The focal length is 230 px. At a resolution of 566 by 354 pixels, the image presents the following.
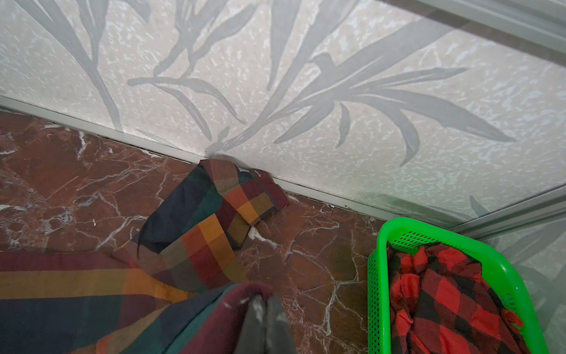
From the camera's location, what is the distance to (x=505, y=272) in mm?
448

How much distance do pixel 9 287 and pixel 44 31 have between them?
1.198 feet

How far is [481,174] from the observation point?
1.443 ft

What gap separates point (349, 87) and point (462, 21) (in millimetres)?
128

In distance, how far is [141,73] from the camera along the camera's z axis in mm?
362

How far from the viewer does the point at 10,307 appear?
11.68 inches

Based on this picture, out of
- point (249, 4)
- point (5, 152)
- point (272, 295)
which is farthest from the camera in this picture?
point (5, 152)

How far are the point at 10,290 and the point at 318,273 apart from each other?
0.48 meters

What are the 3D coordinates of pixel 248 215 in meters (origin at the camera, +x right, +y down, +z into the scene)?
(-0.070, 0.070, 0.447)

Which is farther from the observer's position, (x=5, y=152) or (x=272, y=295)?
(x=5, y=152)

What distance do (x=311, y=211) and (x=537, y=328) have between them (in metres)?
0.38

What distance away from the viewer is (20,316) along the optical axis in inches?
11.61

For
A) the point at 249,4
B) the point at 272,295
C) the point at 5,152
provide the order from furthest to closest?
the point at 5,152 > the point at 249,4 > the point at 272,295

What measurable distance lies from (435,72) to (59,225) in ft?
1.99

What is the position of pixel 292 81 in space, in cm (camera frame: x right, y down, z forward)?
(1.1, -13.1, 34.0)

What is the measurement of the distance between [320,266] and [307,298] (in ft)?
0.20

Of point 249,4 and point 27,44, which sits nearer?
point 249,4

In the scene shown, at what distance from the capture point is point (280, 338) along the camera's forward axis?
6.9cm

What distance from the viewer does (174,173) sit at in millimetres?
460

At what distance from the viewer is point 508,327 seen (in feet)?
1.37

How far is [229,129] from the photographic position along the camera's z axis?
1.450 ft

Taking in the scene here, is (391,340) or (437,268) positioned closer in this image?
(391,340)

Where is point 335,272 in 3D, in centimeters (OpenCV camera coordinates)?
(9.7, 17.1, 46.0)
